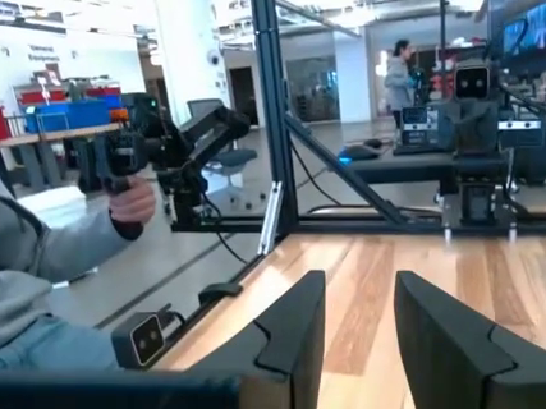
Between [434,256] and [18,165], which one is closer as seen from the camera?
[434,256]

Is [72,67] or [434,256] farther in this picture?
[72,67]

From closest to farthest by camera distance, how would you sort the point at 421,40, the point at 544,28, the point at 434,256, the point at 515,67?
the point at 434,256
the point at 544,28
the point at 515,67
the point at 421,40

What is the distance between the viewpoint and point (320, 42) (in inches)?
186.39

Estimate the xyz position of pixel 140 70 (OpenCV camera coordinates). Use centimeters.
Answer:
(-152.3, -154.8, 511.9)

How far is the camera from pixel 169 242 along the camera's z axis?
3.162 m

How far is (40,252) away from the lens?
0.737m

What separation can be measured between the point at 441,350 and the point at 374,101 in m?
5.089

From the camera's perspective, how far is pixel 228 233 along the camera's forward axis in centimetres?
88.7

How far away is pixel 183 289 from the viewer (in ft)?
7.702

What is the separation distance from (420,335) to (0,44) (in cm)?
517.9

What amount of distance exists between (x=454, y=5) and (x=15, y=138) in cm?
434.9

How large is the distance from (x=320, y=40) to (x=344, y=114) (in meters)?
0.875

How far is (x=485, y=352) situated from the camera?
60mm

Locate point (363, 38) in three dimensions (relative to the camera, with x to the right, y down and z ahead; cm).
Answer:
(102.8, -186.2, 466.8)

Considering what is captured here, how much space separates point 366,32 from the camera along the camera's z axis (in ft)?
15.639

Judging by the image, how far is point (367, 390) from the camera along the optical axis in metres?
0.371

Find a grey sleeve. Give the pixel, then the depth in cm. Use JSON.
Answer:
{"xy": [0, 252], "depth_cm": 70.0}
